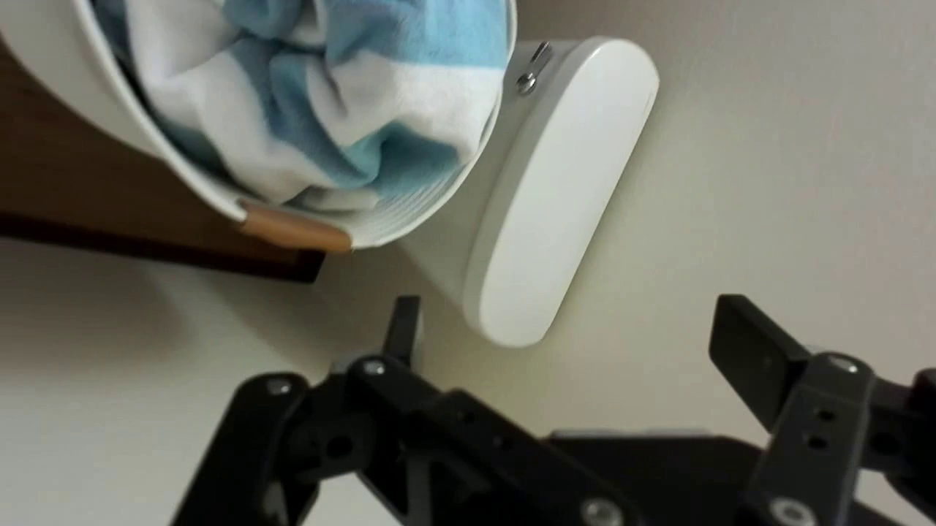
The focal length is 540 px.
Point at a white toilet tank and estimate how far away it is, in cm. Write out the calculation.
Position in the image: (499, 247)
Endpoints: (461, 307), (620, 39)
Span in pixels = √((620 − 461)² + (307 − 39)²) = 312 px
Physical span ≈ 43.8 cm
Distance = focal length × physical span / span in pixels = 540 × 43.8 / 312 = 75.8 cm
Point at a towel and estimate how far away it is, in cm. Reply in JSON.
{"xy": [323, 97], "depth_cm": 46.5}
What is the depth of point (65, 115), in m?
1.002
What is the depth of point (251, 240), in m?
1.327
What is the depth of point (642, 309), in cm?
77.2
